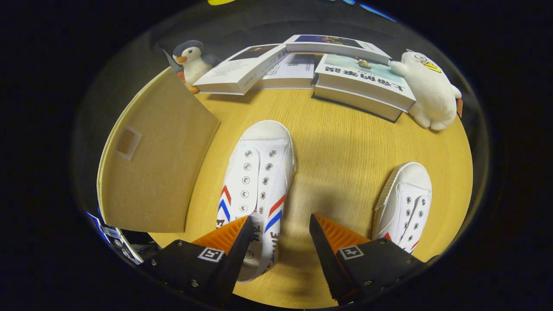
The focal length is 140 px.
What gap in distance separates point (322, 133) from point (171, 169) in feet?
0.81

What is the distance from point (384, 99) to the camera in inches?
6.30

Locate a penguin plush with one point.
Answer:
[192, 60]

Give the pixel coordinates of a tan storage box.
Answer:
[155, 164]

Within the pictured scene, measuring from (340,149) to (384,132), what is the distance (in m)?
0.10

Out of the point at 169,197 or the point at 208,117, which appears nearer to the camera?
the point at 169,197

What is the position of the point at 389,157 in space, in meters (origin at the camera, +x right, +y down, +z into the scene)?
(0.168, -0.006, 0.175)

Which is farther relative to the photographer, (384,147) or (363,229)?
(384,147)

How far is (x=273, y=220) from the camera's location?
12.3 centimetres

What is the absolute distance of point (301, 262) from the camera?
14.7 centimetres

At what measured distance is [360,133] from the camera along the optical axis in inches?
7.83

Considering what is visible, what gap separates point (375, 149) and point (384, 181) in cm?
5.9

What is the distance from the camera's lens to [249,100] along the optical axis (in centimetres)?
27.2

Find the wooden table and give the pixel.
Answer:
(337,147)

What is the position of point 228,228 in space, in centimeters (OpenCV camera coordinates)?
(-4.8, 6.9, 10.7)

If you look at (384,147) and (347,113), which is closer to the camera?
(384,147)

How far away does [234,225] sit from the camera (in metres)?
0.11

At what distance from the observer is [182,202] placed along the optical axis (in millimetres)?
197

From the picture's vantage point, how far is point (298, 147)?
0.21 meters

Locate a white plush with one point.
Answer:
[432, 90]

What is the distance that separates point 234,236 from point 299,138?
0.577ft
